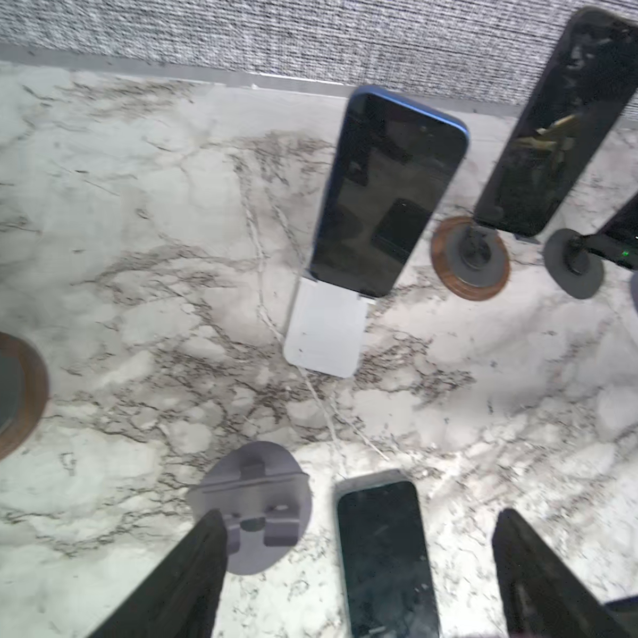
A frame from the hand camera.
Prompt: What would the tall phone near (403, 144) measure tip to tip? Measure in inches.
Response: Looks like 5.6 in.

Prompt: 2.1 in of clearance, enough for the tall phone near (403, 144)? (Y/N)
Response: N.

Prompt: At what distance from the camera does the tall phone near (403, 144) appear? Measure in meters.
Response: Roughly 0.202 m from the viewpoint.

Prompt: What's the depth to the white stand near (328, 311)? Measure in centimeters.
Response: 32.7 cm, roughly.

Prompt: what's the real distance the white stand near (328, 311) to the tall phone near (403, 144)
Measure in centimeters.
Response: The distance is about 15.9 cm.

